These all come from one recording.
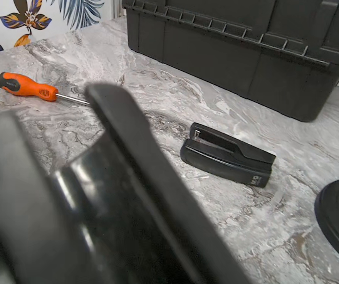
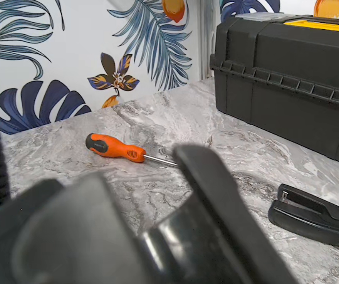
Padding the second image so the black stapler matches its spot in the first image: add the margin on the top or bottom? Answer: Bottom.
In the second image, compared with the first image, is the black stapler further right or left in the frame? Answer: Right.
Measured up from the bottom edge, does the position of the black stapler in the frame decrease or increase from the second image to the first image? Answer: Increase.
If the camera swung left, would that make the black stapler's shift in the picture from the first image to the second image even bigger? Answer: Yes.
